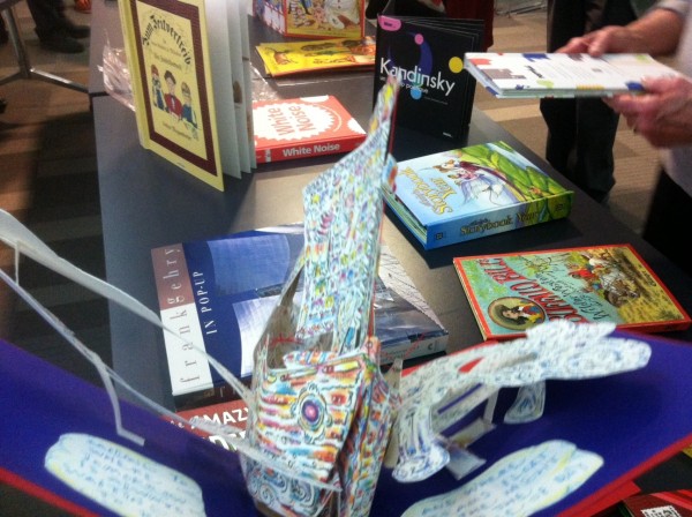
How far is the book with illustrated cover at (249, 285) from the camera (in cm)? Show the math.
Endpoints: (170, 387), (444, 328)
Physical size ≈ 35.7 cm
Size in the image = √((444 - 170)² + (387 - 328)²) = 280 px
Focal length ≈ 610 px
Distance from the camera = focal length × physical size / size in the image = 610 × 35.7 / 280 = 77.8 cm
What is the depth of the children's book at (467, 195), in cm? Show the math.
Endpoints: (392, 211), (548, 175)
Physical size ≈ 25.0 cm
Size in the image = √((548 - 392)² + (211 - 175)²) = 160 px
Distance from the camera = focal length × physical size / size in the image = 610 × 25.0 / 160 = 95.3 cm
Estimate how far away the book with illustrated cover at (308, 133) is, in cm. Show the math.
Endpoints: (253, 138), (364, 129)
Physical size ≈ 21.4 cm
Size in the image = √((364 - 253)² + (138 - 129)²) = 111 px
Distance from the camera = focal length × physical size / size in the image = 610 × 21.4 / 111 = 117.6 cm
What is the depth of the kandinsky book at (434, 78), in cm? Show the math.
Endpoints: (436, 17), (436, 136)
Physical size ≈ 22.2 cm
Size in the image = 136 - 17 = 119 px
Distance from the camera = focal length × physical size / size in the image = 610 × 22.2 / 119 = 113.8 cm
